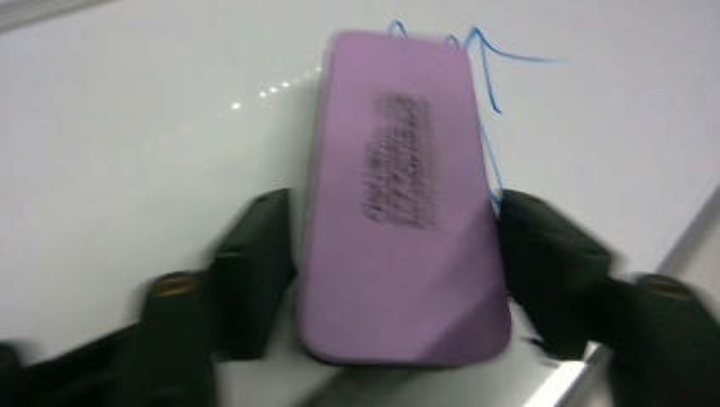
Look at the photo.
Question: For a two-finger grasp, how wide is the purple whiteboard eraser at pixel <403, 295>? Report lengths in inches. Number only.
Answer: 1.8

Question: depth of the purple whiteboard eraser at pixel <403, 295>
Report lengths in inches. Number only.
Answer: 3.2

